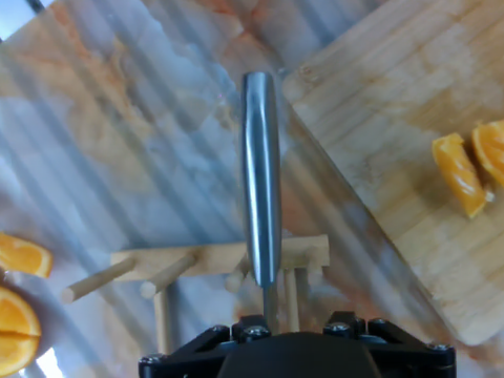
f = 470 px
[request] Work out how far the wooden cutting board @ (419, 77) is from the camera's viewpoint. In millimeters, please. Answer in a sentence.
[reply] The z-distance from the camera to the wooden cutting board @ (419, 77) is 328 mm.
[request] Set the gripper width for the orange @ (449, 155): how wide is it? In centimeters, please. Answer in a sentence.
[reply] The true width of the orange @ (449, 155) is 2.0 cm.
